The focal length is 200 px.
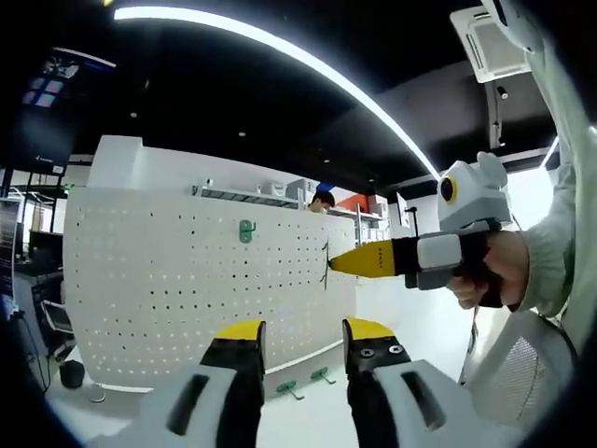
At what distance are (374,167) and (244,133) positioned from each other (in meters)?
2.807

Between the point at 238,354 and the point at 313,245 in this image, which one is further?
the point at 313,245

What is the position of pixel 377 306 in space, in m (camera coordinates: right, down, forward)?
(0.357, 0.373, 0.843)

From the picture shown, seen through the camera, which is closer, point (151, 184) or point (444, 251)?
point (444, 251)

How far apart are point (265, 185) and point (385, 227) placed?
10.415 ft

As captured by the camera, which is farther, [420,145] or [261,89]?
[420,145]

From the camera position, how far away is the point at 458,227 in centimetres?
13.9

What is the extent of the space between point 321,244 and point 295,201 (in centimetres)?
254.1

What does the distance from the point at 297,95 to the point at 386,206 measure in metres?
3.849

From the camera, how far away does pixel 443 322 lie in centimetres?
48.7

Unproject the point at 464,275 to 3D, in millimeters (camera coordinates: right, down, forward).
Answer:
(138, 40, 123)

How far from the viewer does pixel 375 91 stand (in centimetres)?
196.0

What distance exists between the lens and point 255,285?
1.197ft

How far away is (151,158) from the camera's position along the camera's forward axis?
2127mm

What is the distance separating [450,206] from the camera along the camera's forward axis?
0.149 m

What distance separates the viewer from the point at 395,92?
194.2 centimetres

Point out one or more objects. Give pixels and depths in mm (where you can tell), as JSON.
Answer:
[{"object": "white pegboard plate", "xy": [177, 289], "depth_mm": 271}, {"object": "person", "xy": [322, 200]}, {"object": "thin green hook assembly", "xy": [326, 263]}, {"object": "pale sleeve", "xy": [569, 215]}]

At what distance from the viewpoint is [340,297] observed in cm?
52.0
